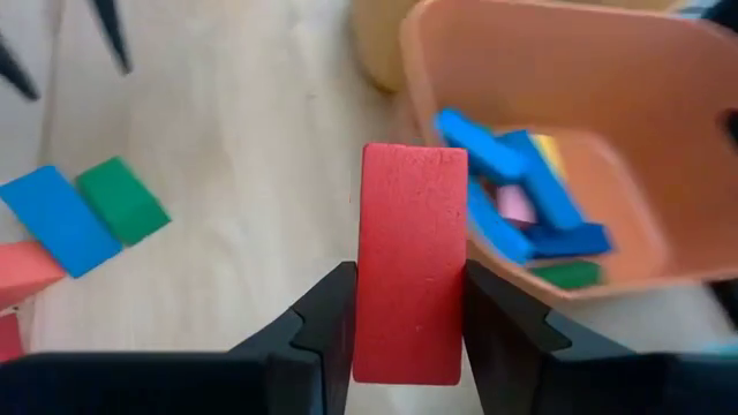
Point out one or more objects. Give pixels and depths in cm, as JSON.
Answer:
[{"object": "red block", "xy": [412, 262], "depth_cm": 9.5}]

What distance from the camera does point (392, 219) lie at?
0.313 feet

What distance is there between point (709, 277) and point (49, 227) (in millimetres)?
391

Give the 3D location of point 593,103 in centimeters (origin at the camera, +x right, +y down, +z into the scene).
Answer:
(19.5, -9.4, 33.0)

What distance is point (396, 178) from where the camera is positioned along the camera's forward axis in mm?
96

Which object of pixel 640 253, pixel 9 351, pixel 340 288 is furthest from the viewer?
pixel 640 253

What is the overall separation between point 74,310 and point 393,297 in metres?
0.212

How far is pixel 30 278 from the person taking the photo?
204 mm

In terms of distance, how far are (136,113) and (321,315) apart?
27.6 cm

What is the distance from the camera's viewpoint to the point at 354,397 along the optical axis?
0.729 ft

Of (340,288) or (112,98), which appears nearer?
(340,288)

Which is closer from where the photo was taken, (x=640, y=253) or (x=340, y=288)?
(x=340, y=288)

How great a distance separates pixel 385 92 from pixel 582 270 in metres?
0.216

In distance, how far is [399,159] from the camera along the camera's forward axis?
97 millimetres

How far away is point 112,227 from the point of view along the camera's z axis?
0.716 ft

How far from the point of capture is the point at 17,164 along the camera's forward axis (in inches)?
9.44

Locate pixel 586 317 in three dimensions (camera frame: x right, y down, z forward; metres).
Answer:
(0.160, 0.081, 0.280)

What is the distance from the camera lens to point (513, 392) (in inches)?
2.75
